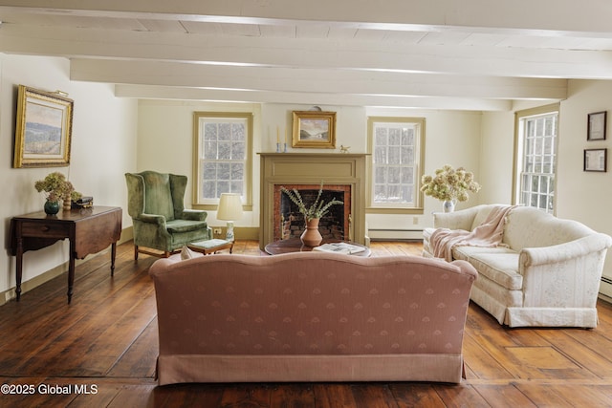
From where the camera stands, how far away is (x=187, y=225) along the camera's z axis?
604cm

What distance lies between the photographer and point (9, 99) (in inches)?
166

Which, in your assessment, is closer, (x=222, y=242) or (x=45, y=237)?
(x=45, y=237)

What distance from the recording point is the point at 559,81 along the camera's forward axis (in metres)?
5.46

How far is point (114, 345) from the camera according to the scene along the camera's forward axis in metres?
3.32

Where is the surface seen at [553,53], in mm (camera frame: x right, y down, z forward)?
(2202, -1337, 4242)

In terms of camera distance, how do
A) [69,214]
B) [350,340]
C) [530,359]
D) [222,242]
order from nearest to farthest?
[350,340] < [530,359] < [69,214] < [222,242]

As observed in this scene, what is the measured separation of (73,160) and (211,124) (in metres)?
2.75

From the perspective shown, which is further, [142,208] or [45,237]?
[142,208]

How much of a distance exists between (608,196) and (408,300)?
3.26 m

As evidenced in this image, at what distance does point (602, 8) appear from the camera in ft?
9.83

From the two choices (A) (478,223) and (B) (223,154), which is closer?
(A) (478,223)

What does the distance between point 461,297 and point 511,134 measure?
5028 mm

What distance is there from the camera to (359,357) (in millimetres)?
2717

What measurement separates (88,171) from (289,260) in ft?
14.2

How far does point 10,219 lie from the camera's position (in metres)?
4.25

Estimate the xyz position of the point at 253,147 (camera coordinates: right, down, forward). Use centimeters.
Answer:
(-86, -93, 783)

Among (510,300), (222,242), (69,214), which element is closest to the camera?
(510,300)

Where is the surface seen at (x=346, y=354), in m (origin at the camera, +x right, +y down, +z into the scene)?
(0.23, 0.86, 2.71)

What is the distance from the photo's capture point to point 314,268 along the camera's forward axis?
8.31 feet

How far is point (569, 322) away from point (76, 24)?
459cm

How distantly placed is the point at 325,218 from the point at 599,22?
4.97 metres

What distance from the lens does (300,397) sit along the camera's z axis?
2582 mm
